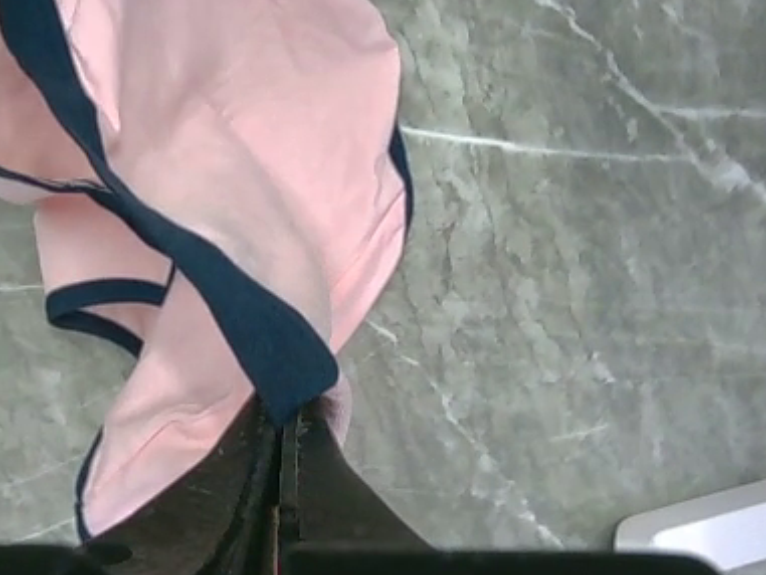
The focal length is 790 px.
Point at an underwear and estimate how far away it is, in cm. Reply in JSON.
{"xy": [125, 31], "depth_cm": 26.0}
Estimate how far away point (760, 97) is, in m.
0.344
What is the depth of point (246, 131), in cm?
28.4
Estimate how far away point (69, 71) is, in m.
0.258
